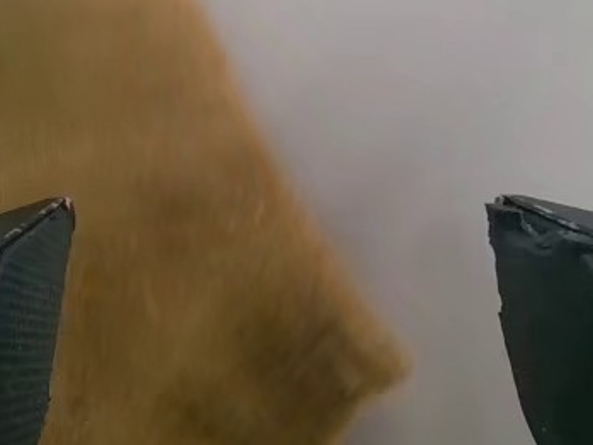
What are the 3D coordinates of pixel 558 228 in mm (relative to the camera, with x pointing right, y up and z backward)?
(32, 0, -87)

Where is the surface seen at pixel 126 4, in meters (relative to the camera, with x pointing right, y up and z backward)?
(-0.042, 0.054, -0.157)

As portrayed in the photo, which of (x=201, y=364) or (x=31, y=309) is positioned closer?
(x=31, y=309)

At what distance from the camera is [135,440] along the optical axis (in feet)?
0.348

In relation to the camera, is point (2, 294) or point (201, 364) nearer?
point (2, 294)

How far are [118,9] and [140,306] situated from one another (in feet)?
0.261

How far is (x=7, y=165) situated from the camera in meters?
0.136

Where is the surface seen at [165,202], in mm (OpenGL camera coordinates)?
(-25, 4, -125)

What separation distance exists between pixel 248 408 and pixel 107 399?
0.023 m

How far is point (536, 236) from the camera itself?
3.60 inches

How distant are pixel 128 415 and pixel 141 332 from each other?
0.043 ft

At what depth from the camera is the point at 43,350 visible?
0.273ft

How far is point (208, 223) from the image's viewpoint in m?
0.122

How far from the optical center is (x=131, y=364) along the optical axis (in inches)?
4.34

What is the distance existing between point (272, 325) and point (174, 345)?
1.7cm

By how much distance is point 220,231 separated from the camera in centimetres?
12.1

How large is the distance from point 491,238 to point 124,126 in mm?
75

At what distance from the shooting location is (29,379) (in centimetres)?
7.8

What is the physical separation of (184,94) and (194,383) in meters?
0.062

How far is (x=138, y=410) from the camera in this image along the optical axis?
4.24 inches
